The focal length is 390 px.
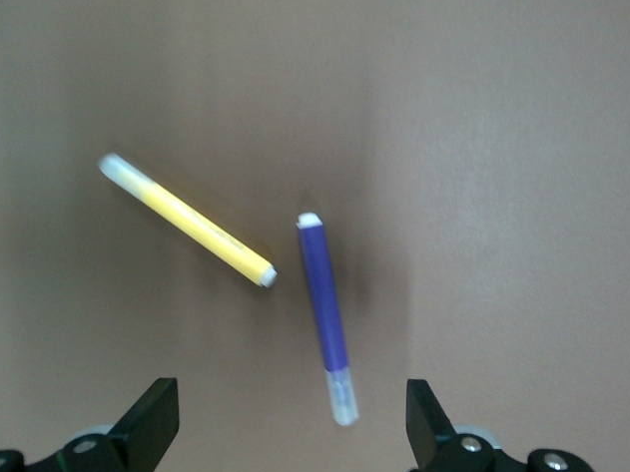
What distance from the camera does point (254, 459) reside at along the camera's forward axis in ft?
0.87

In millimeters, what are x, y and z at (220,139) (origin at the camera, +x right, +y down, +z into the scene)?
(-59, -61, 244)

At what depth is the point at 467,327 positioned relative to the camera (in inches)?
9.02

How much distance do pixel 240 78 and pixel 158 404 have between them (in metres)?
0.19

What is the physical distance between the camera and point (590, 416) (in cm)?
22.2

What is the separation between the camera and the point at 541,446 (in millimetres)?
229

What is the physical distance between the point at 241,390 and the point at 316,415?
54mm

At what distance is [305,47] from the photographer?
0.23 m

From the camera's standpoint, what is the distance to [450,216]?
8.82 inches

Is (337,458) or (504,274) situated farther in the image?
(337,458)

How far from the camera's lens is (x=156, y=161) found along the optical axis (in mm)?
253

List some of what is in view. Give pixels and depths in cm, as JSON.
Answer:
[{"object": "yellow pen", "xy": [188, 220], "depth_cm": 24.3}, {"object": "purple pen", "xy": [323, 309], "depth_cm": 23.6}]

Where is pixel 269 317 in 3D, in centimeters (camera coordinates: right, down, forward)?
(-3.0, 5.3, 25.1)

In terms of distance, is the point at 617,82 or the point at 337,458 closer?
the point at 617,82

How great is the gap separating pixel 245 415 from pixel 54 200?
20.0cm

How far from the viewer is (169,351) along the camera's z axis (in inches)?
10.50

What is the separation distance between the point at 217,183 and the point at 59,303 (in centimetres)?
15.2

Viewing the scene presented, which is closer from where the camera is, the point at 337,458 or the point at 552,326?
the point at 552,326
